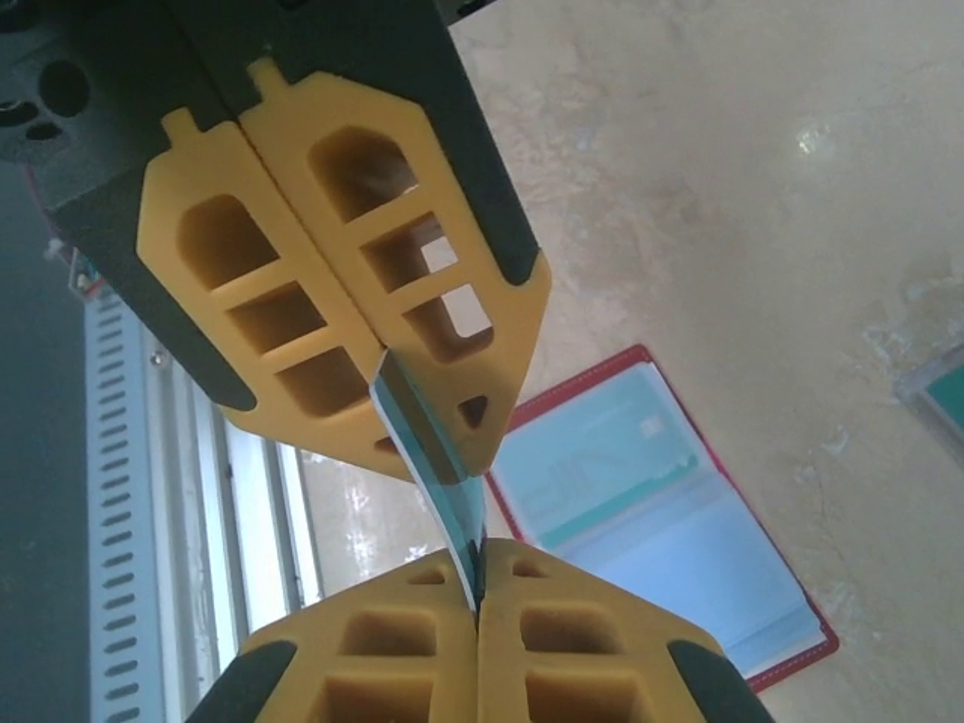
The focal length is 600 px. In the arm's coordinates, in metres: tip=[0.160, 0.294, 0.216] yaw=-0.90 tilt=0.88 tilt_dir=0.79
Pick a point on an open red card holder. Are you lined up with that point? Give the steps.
Open red card holder: pixel (708, 579)
Going straight down, the gripper lands at: (482, 571)
Gap right in the image ≈ 0.072 m
Gap up in the image ≈ 0.007 m
Image right, in the arm's axes = (cos(yaw), sin(yaw)) = (cos(-0.90), sin(-0.90)) = (0.622, -0.783)
Image up, in the arm's axes = (-sin(yaw), cos(yaw)) = (0.783, 0.622)
Move = gap right × image right + gap up × image up = 0.072 × (0.622, -0.783) + 0.007 × (0.783, 0.622) = (0.050, -0.052) m
Goal = tip + move = (0.160, 0.294) + (0.050, -0.052) = (0.210, 0.242) m
Distance to move = √(0.050² + (-0.052)²) = 0.072 m
Lined up (within 0.02 m)? 0.072 ≥ 0.02, so no
